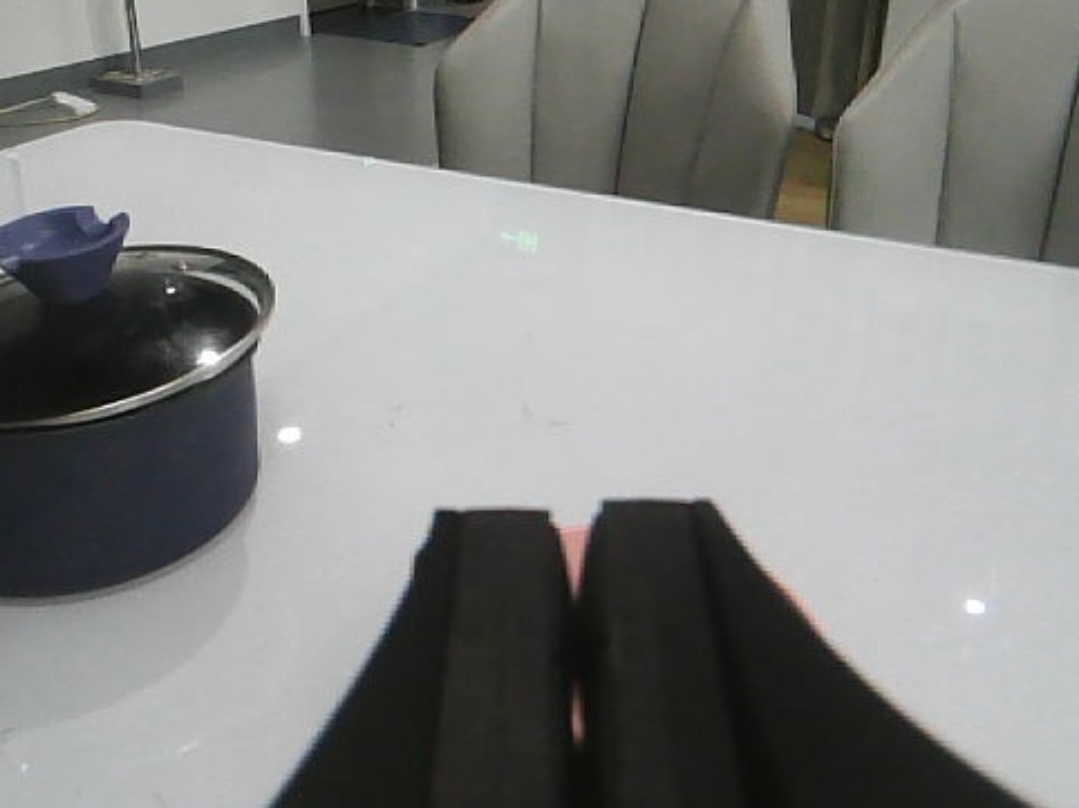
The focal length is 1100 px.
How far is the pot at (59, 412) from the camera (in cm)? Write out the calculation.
True size ≈ 17.0 cm
Edge pixels: (35, 594), (73, 206)
Size in the image = √((73 - 35)² + (594 - 206)²) = 390 px
Depth = focal length · true size / size in the image = 1100 · 17.0 / 390 = 47.9 cm
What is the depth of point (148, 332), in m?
0.48
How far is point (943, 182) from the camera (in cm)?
128.3
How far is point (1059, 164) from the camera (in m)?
1.27
